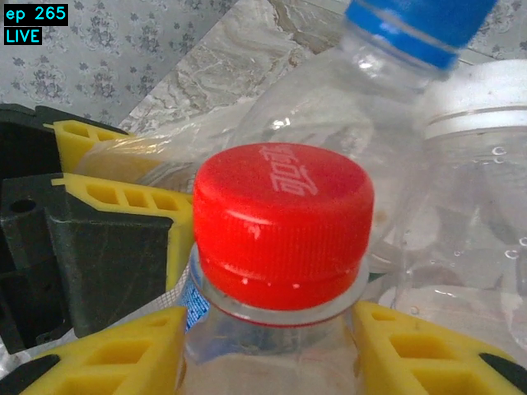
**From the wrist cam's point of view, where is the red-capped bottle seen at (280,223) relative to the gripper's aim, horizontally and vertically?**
right 0.2 cm / up 4.0 cm

